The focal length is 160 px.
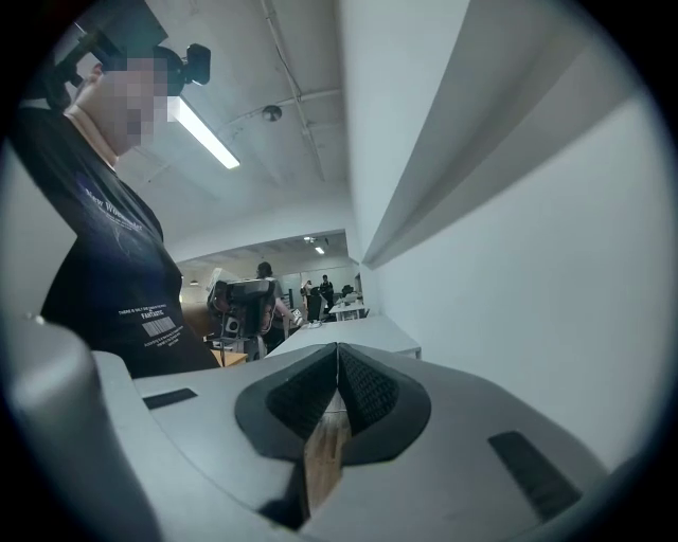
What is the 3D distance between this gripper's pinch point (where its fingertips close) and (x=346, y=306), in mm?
3029

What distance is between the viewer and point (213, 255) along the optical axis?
10.200 feet

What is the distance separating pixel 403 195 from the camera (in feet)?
1.899

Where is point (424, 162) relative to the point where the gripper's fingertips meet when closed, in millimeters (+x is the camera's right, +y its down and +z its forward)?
(263, -365, 276)

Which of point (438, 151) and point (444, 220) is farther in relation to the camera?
point (444, 220)

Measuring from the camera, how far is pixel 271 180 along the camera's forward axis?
2.907m

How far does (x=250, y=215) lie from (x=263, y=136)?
5.393ft

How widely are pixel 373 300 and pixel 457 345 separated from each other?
2.120m

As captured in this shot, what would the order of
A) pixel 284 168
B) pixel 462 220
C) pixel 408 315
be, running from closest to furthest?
1. pixel 462 220
2. pixel 408 315
3. pixel 284 168

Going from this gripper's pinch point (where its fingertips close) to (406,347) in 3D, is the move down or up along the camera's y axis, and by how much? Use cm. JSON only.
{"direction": "down", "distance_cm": 44.2}

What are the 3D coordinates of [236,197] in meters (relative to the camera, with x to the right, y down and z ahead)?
(-2.270, -1.614, 3.087)

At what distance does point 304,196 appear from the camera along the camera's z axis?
9.635 feet

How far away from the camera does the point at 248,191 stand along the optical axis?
3.072 metres

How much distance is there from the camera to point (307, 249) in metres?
5.488

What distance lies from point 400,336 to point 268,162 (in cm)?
314.5

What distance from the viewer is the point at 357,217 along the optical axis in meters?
2.158

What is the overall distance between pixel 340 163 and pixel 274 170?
48.27 inches

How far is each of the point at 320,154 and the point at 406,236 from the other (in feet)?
7.056

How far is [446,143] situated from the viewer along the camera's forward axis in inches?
11.74

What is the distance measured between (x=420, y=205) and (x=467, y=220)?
0.310 m

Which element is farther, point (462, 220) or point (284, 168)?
point (284, 168)

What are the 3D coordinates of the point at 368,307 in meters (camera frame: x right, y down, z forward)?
(0.533, 0.671, 2.658)

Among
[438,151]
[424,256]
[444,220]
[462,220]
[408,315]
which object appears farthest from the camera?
[408,315]

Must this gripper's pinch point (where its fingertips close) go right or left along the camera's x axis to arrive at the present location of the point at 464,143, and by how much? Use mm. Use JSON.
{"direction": "right", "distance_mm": 347}

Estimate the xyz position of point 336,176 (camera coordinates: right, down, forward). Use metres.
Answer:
(-0.013, -1.792, 2.834)

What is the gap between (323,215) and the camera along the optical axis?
2.862m

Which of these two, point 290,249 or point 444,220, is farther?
point 290,249
